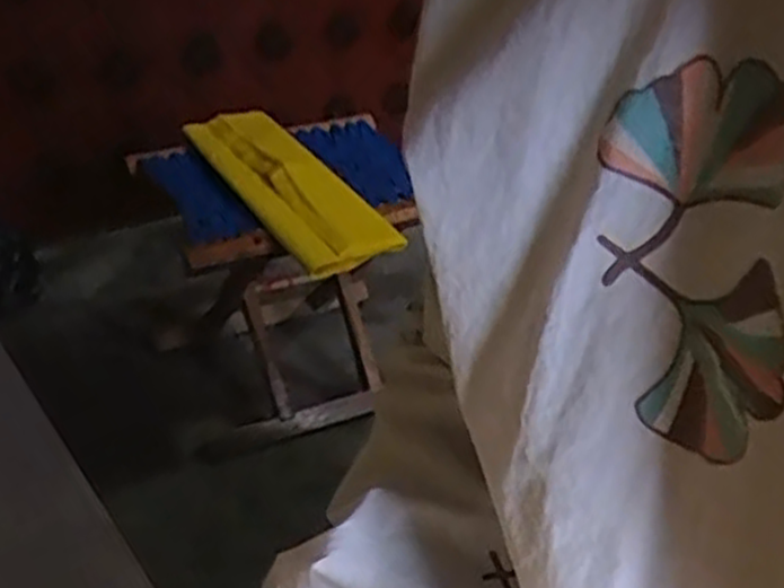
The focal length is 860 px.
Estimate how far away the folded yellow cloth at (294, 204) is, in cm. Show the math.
Edges: (217, 115), (364, 263)
True span ≈ 20.5 cm
Apparent span = √((364 − 217)² + (263 − 115)²) = 209 px
Depth = focal length × true span / apparent span = 860 × 20.5 / 209 = 84.4 cm
